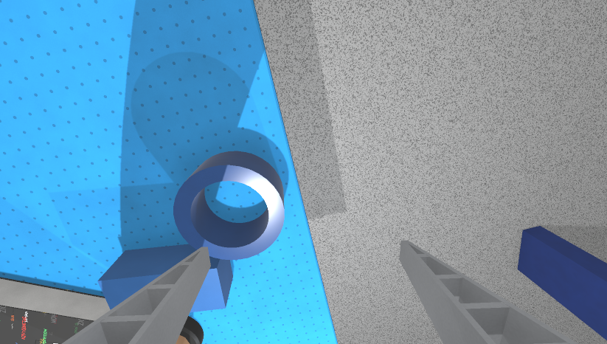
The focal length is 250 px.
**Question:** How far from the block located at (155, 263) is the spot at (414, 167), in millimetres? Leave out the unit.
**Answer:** 1008

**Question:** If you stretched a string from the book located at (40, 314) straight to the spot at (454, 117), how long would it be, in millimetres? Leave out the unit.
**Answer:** 1208

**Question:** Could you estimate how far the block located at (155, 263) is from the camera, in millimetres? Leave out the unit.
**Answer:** 276

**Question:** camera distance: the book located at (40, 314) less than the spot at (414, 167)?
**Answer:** yes

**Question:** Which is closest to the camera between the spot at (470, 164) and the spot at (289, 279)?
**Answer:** spot at (289, 279)

